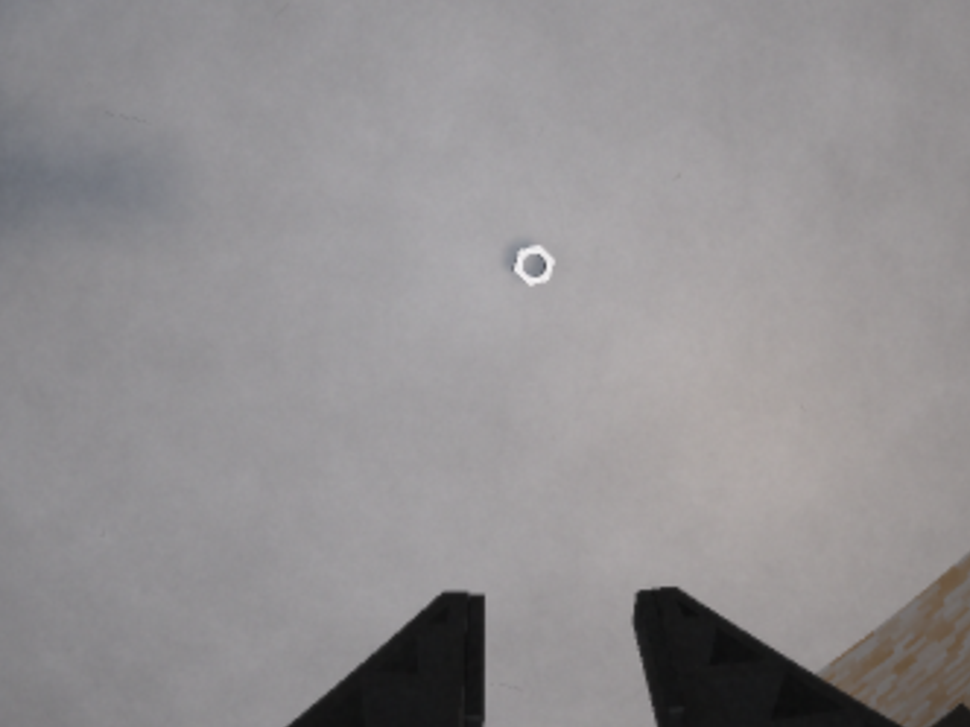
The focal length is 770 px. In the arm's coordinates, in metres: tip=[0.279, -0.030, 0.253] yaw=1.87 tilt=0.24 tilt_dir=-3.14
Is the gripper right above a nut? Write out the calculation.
Nut: at (524, 255)
Spot straight below the gripper: (478, 368)
Error right in the picture ≈ 0.020 m
Error up in the picture ≈ 0.051 m
Picture right, in the arm's axes = (cos(yaw), sin(yaw)) = (cos(1.87), sin(1.87)) = (-0.295, 0.956)
Picture up, in the arm's axes = (-sin(yaw), cos(yaw)) = (-0.956, -0.295)
Move = error right × picture right + error up × picture up = 0.020 × (-0.295, 0.956) + 0.051 × (-0.956, -0.295) = (-0.055, 0.004) m
Target = tip + move = (0.279, -0.030) + (-0.055, 0.004) = (0.224, -0.026) m
Distance to move = √((-0.055)² + 0.004²) = 0.055 m
Lined up (within 0.02 m)? 0.055 ≥ 0.02, so no
